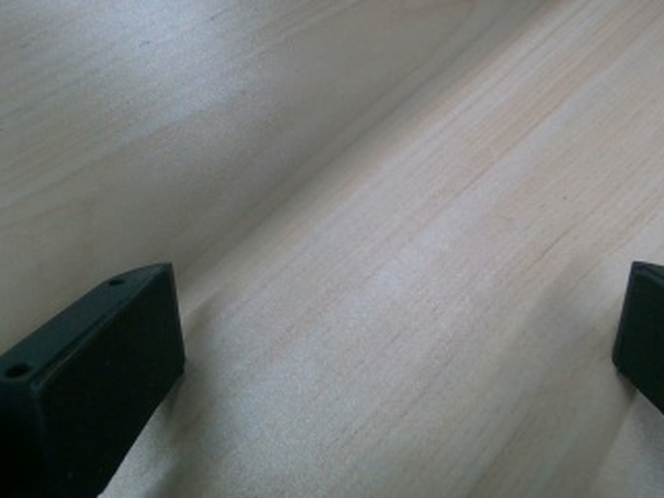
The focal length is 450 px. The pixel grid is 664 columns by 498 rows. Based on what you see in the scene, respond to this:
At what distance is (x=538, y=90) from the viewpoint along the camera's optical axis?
0.500 feet

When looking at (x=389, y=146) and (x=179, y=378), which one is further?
(x=389, y=146)

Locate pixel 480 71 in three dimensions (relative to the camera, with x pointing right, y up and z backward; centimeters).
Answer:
(5.3, 6.3, -15.7)

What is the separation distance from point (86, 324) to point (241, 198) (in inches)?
3.05

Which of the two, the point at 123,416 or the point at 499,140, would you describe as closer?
the point at 123,416

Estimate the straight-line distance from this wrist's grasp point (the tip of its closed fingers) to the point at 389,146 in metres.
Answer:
0.05

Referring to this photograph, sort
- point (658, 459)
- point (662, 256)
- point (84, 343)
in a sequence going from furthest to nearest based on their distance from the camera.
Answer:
1. point (662, 256)
2. point (658, 459)
3. point (84, 343)

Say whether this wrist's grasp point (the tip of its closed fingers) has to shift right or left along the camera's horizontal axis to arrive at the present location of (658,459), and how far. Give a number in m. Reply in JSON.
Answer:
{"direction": "right", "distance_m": 0.054}

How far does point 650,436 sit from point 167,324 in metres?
0.10

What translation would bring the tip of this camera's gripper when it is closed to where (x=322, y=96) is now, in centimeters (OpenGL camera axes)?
(-1.8, 5.9, -4.1)

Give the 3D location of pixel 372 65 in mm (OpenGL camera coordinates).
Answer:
(14, 65, -159)

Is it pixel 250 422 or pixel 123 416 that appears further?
pixel 250 422

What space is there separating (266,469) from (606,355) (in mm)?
86

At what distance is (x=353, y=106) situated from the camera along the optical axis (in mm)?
152

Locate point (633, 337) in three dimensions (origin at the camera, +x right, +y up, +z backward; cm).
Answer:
(6.1, -1.8, -8.8)

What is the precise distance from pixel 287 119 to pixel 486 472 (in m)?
0.12

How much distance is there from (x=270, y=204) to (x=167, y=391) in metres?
0.07

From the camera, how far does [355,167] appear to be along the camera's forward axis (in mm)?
143

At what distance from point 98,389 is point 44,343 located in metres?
0.01

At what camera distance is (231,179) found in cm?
14.2

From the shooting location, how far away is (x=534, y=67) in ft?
0.52

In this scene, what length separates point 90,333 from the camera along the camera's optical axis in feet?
0.21

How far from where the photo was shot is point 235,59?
0.17m

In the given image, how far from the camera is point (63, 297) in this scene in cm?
13.0

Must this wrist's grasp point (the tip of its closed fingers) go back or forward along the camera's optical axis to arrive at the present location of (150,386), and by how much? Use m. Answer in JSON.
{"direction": "back", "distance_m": 0.031}

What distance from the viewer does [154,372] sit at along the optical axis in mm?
83

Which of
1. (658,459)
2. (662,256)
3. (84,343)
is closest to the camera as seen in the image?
(84,343)
